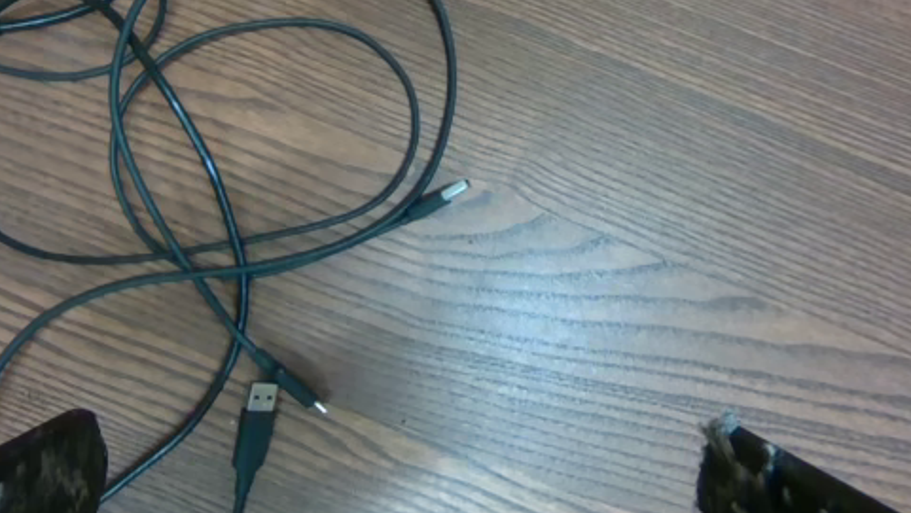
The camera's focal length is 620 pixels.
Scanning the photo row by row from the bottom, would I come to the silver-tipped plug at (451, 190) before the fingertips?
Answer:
No.
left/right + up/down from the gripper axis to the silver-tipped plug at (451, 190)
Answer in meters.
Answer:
The sideways and vertical offset from the gripper's axis to the silver-tipped plug at (451, 190) is 0.021 m to the right and 0.040 m down.
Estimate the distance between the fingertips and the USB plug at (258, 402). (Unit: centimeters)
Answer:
The fingertips are 18.9 cm from the USB plug at (258, 402).
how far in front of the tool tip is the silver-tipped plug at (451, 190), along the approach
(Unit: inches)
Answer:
Something like 8.1 in.
